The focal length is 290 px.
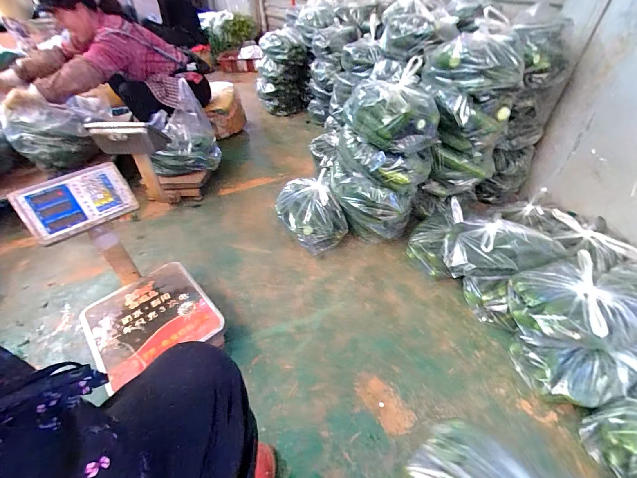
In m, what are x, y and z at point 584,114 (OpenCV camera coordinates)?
(0.961, -0.450, 1.063)

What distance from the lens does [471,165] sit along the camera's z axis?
3.290 feet

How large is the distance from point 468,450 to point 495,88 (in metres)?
0.960

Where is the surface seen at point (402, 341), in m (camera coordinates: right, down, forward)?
(0.247, 0.299, 0.859)

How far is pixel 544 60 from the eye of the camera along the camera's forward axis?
3.289ft

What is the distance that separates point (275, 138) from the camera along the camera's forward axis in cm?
179.7

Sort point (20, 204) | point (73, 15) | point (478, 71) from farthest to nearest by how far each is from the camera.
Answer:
point (73, 15) → point (478, 71) → point (20, 204)

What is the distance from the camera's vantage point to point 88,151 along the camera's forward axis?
118.6 cm

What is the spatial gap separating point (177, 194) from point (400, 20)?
118.8cm

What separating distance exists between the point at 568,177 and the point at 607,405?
0.858 m

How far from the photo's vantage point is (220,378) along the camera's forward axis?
1.296ft

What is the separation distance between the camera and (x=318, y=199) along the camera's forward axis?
109.6 cm

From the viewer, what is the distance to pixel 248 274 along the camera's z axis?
1.031 metres

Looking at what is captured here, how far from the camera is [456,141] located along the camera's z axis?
0.969 metres

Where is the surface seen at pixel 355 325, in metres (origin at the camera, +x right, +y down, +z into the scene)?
(0.113, 0.265, 0.901)

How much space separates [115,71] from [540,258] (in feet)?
5.576

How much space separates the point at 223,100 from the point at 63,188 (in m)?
1.131

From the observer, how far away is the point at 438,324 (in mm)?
889

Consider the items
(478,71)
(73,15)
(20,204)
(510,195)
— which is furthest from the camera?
(510,195)

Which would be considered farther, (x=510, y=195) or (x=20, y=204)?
(x=510, y=195)

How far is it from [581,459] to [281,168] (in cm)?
144.0

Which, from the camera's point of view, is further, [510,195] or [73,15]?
[510,195]

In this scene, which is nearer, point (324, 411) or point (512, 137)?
point (324, 411)
